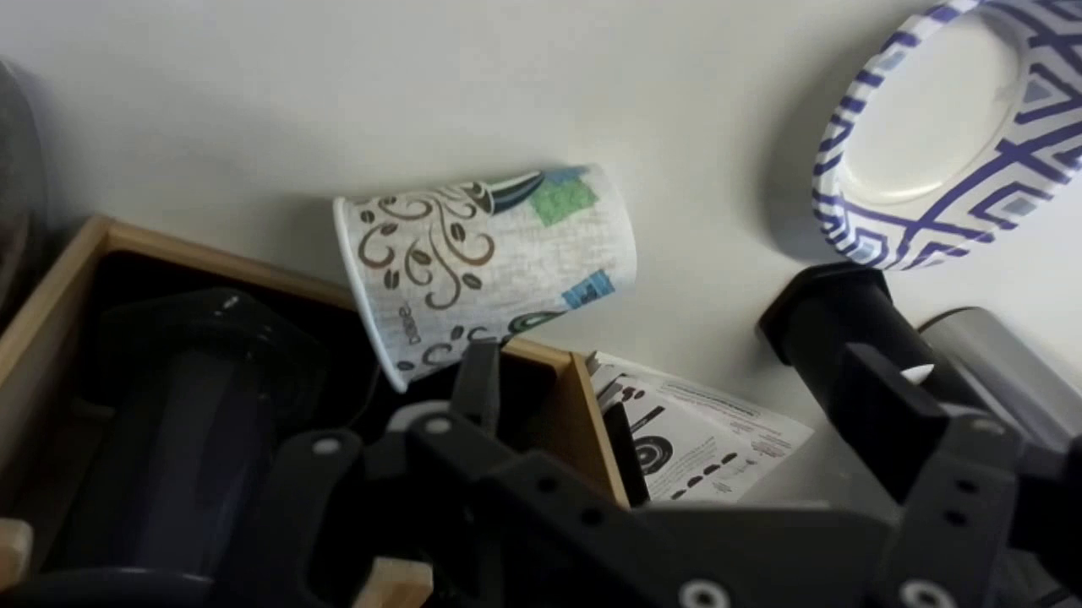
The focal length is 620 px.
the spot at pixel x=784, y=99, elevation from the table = 0.0 centimeters
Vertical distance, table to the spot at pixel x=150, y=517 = 12.7 centimeters
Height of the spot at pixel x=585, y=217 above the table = 5.2 centimeters
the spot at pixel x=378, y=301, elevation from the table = 7.7 centimeters
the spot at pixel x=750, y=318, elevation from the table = 0.0 centimeters
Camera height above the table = 26.8 centimeters
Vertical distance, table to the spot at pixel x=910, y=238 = 2.2 centimeters
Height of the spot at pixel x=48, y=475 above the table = 6.0 centimeters
